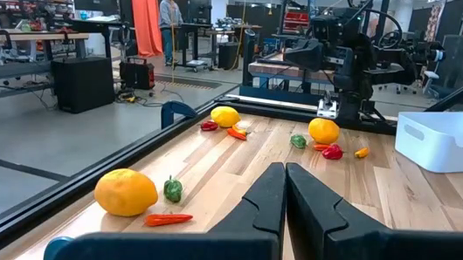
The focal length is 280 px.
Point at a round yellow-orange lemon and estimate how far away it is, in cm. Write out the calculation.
Pixel: (126, 195)
Edge pixels: (106, 173), (143, 210)
Size in pixels = √((143 - 106)² + (210 - 173)²) = 52 px
Physical size ≈ 6.5 cm
Distance = focal length × physical size / size in pixels = 280 × 6.5 / 52 = 35.0 cm
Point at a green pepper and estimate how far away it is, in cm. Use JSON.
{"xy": [173, 185], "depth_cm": 39.7}
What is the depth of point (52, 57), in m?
3.42
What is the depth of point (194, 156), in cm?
52.7
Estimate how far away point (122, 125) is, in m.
3.05
